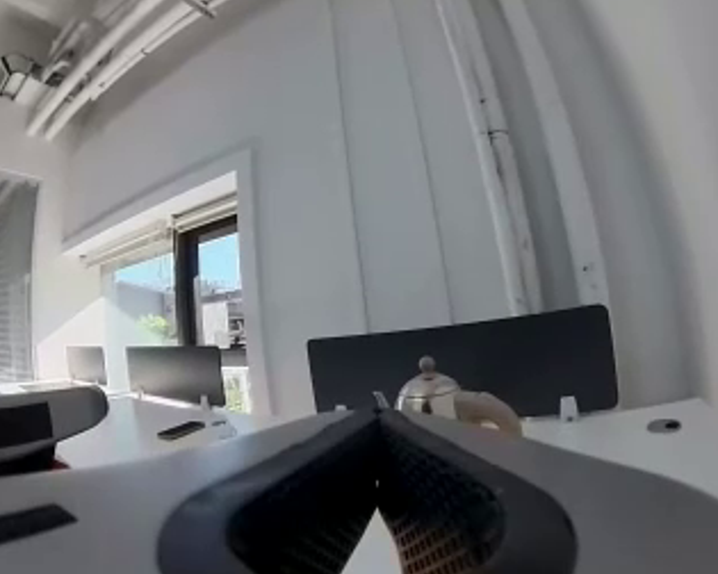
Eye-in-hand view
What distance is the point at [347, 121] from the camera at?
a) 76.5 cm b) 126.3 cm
b) 126.3 cm
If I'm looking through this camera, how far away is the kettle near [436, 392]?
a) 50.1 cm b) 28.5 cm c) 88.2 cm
a) 50.1 cm
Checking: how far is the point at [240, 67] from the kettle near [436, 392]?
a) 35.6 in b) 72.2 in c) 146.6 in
b) 72.2 in
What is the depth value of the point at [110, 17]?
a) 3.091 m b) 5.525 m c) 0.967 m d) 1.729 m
d) 1.729 m
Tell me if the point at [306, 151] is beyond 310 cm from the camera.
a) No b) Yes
a) No
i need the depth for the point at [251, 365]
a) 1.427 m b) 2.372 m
a) 1.427 m
